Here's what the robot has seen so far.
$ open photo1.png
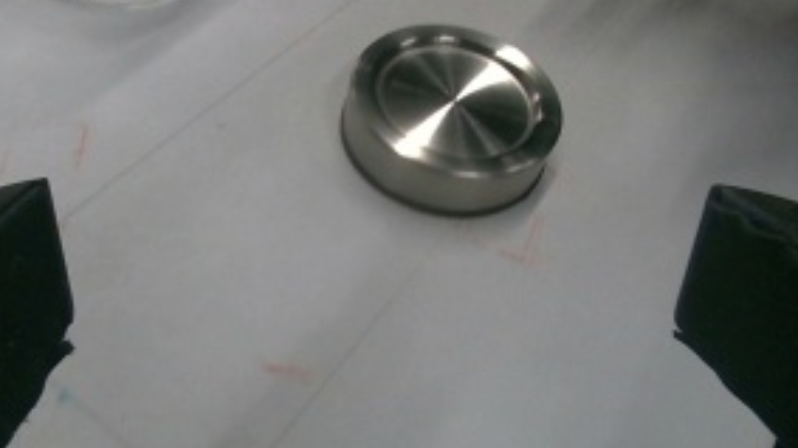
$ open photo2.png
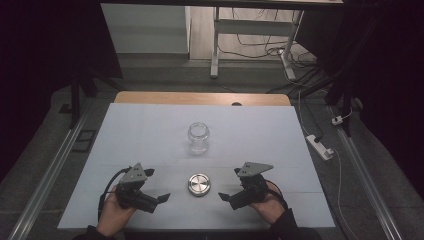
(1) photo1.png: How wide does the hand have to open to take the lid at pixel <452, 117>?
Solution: 6.9 cm
